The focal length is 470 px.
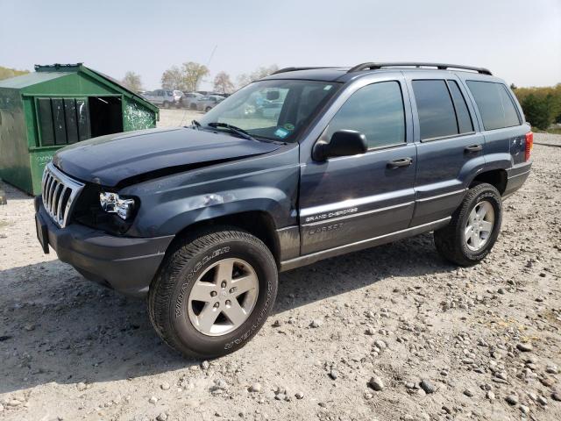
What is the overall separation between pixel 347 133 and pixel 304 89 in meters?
0.83

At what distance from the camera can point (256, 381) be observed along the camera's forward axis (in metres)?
2.94

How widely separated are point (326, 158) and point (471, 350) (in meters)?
1.72

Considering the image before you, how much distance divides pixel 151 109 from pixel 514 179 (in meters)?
6.08

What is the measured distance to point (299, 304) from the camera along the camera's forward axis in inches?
157

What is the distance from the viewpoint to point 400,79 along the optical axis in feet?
13.2

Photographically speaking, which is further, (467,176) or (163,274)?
(467,176)

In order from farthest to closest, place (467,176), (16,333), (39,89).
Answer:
1. (39,89)
2. (467,176)
3. (16,333)

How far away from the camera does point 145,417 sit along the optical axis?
2.61m

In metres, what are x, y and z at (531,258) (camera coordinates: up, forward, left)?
(-0.53, 5.21, -2.78)

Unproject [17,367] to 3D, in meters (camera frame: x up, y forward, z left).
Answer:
(-1.00, 3.02, 1.68)

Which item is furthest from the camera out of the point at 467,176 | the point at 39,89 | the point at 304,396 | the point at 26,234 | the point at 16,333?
the point at 39,89

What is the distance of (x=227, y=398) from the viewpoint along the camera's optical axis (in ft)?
9.11

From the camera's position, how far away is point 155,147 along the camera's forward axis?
325 centimetres

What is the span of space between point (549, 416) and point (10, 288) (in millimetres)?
4151

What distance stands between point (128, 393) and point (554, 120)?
30254 millimetres

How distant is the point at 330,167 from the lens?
3.44m

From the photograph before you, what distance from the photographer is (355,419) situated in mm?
2641

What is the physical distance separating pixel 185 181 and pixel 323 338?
1549 millimetres

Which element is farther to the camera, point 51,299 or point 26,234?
point 26,234

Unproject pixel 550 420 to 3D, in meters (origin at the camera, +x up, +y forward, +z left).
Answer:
(-1.21, 2.71, -1.55)

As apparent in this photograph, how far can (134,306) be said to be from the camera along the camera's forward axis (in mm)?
3844

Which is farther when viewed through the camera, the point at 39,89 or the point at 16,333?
the point at 39,89
